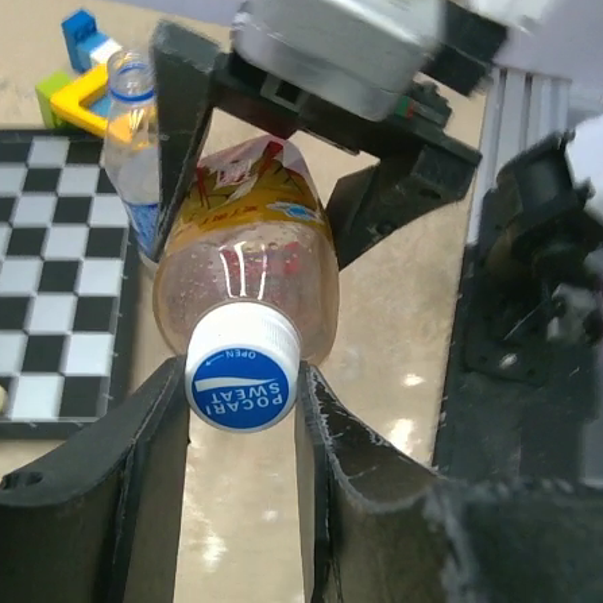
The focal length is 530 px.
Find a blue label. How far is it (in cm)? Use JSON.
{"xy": [239, 390], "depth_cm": 12.9}
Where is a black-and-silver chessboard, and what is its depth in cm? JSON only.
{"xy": [11, 285], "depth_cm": 44.7}
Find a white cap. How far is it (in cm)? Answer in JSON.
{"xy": [244, 346], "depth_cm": 12.7}
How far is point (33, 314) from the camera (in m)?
0.436
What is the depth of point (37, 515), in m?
0.044
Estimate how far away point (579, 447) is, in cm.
41.1
